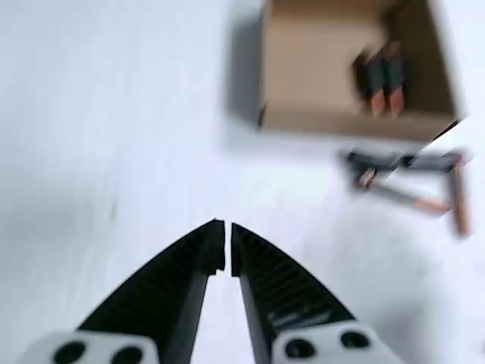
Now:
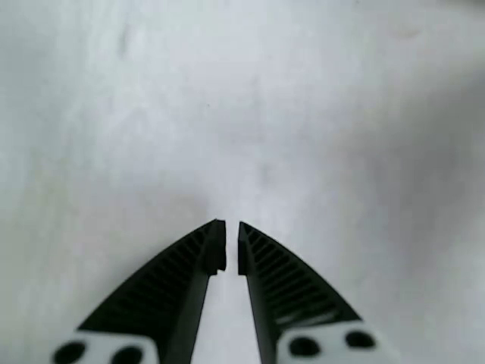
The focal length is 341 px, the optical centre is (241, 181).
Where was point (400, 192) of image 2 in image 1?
hidden
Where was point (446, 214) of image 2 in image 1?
hidden
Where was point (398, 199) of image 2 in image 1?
hidden
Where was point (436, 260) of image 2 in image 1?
hidden
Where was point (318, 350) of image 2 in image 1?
on the gripper
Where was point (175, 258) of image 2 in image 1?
on the gripper
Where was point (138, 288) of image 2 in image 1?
on the gripper
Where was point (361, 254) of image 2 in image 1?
hidden
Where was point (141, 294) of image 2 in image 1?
on the gripper
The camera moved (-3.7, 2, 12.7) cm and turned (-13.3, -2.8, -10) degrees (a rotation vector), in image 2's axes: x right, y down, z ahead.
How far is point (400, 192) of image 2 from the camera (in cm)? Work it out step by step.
Same point in image 1: hidden, so can't triangulate
Depth by eye ≈ 20.1 cm
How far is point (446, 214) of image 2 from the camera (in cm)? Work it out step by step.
Same point in image 1: hidden, so can't triangulate
Depth by eye ≈ 20.2 cm
